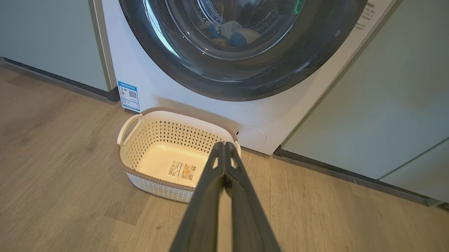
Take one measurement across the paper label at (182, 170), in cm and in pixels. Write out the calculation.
Real size ≈ 8.1 cm
Opposite edges: (170, 167), (194, 173)
Size in pixels = √((194 − 170)² + (173 − 167)²) = 25 px
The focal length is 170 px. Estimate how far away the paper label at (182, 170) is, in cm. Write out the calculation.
Distance = focal length × real size / size in pixels = 170 × 8.1 / 25 = 55.1 cm
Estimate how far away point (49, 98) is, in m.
0.643
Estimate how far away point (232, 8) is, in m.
0.376
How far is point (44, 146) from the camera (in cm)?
51.6
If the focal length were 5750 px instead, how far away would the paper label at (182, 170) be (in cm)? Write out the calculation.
Distance = focal length × real size / size in pixels = 5750 × 8.1 / 25 = 1863.0 cm
